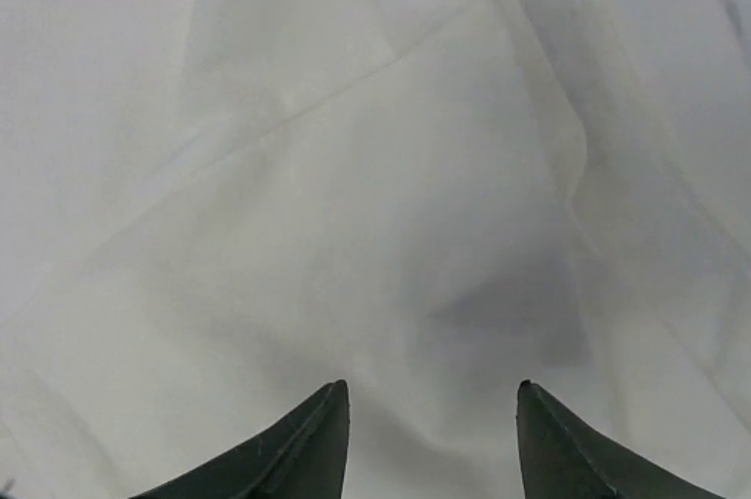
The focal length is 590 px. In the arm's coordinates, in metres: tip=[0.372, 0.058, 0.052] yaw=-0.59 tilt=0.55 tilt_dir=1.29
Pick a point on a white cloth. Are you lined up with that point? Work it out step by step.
White cloth: at (247, 183)
Spot straight below the gripper: (456, 341)
Error right in the picture ~ -0.063 m
Error up in the picture ~ 0.048 m
Picture right, in the arm's axes = (cos(yaw), sin(yaw)) = (cos(-0.59), sin(-0.59)) = (0.831, -0.556)
Picture up, in the arm's axes = (-sin(yaw), cos(yaw)) = (0.556, 0.831)
Move = error right * picture right + error up * picture up = -0.063 * (0.831, -0.556) + 0.048 * (0.556, 0.831) = (-0.026, 0.075) m
Target = tip + move = (0.372, 0.058) + (-0.026, 0.075) = (0.346, 0.133) m
Length of the move = sqrt((-0.026)**2 + 0.075**2) = 0.079 m
Lined up (within 0.02 m)? 0.079 >= 0.02, so no
